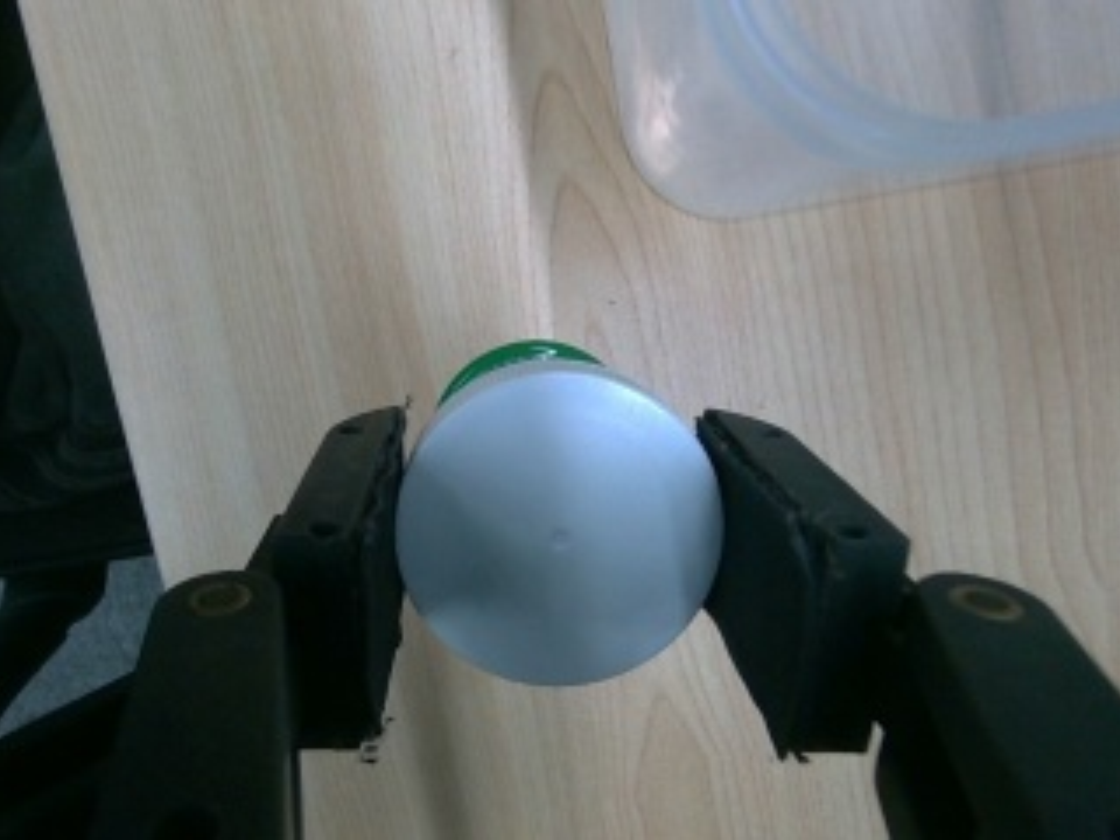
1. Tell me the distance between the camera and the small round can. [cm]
8.6
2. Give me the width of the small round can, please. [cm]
3.8
